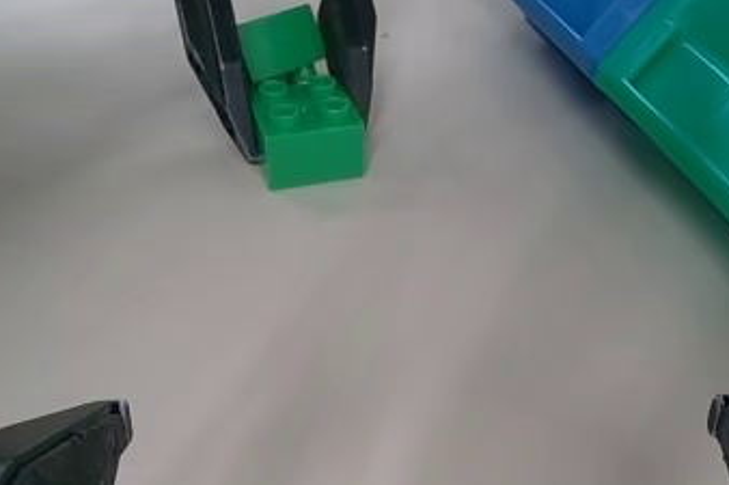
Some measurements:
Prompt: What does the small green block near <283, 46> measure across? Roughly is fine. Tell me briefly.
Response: 1 inch

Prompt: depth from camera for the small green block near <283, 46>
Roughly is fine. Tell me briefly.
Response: About 11 inches from the camera.

